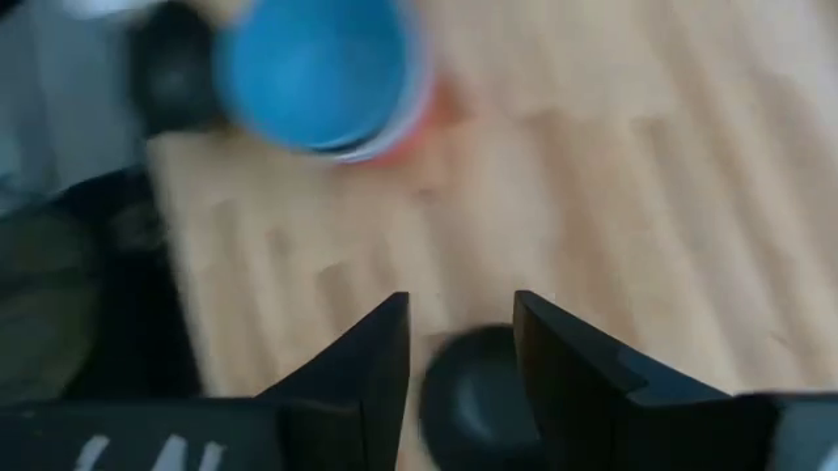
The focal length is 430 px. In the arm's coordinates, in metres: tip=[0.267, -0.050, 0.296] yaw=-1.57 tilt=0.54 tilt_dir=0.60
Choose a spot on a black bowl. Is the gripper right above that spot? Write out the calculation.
Black bowl: pixel (475, 414)
Spot straight below the gripper: (545, 282)
Gap right in the image ≈ -0.063 m
Gap up in the image ≈ -0.123 m
Image right, in the arm's axes = (cos(yaw), sin(yaw)) = (cos(-1.57), sin(-1.57)) = (0.001, -1.000)
Image up, in the arm's axes = (-sin(yaw), cos(yaw)) = (1.000, 0.001)
Move = gap right × image right + gap up × image up = -0.063 × (0.001, -1.000) + (-0.123) × (1.000, 0.001) = (-0.123, 0.063) m
Target = tip + move = (0.267, -0.050) + (-0.123, 0.063) = (0.144, 0.013) m
Distance to move = √((-0.123)² + 0.063²) = 0.138 m
Lined up (within 0.02 m)? 0.138 ≥ 0.02, so no
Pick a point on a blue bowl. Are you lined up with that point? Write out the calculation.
Blue bowl: pixel (312, 59)
Spot straight below the gripper: (545, 282)
Gap right in the image ≈ -0.196 m
Gap up in the image ≈ 0.202 m
Image right, in the arm's axes = (cos(yaw), sin(yaw)) = (cos(-1.57), sin(-1.57)) = (0.001, -1.000)
Image up, in the arm's axes = (-sin(yaw), cos(yaw)) = (1.000, 0.001)
Move = gap right × image right + gap up × image up = -0.196 × (0.001, -1.000) + 0.202 × (1.000, 0.001) = (0.202, 0.196) m
Target = tip + move = (0.267, -0.050) + (0.202, 0.196) = (0.469, 0.146) m
Distance to move = √(0.202² + 0.196²) = 0.281 m
Lined up (within 0.02 m)? 0.281 ≥ 0.02, so no
